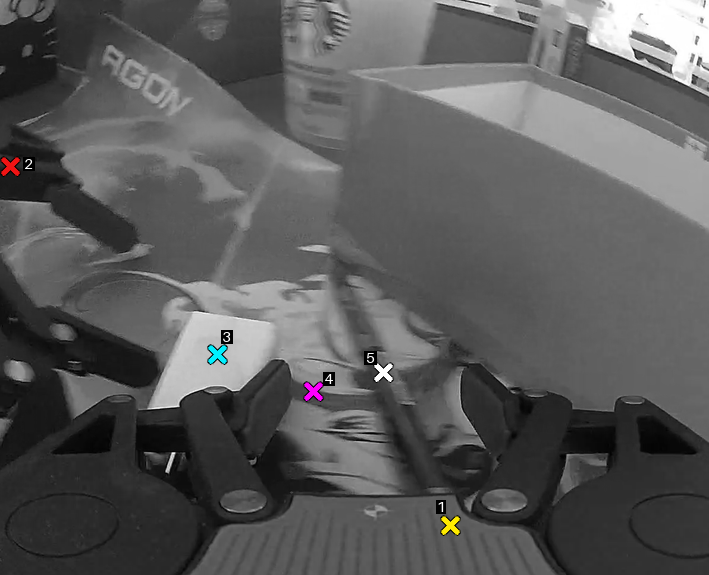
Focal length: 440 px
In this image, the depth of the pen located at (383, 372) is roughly 19 cm.
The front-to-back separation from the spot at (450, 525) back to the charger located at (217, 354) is 9 cm.
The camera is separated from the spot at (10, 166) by 15 cm.
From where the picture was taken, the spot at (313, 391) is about 18 cm away.
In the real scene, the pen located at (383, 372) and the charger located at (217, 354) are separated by 8 cm, point to point.
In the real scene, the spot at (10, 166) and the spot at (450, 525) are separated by 21 cm, point to point.
